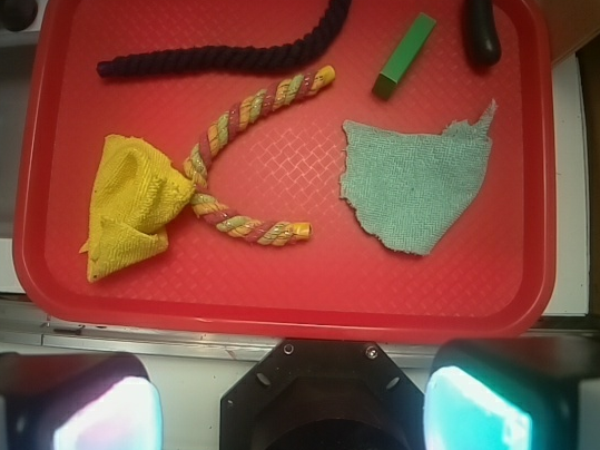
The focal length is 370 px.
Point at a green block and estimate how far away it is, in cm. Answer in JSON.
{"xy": [404, 56], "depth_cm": 27.2}
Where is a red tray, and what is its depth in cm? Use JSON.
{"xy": [278, 299], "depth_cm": 28.2}
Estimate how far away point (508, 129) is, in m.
0.291
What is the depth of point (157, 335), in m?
0.284
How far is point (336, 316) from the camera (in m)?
0.276
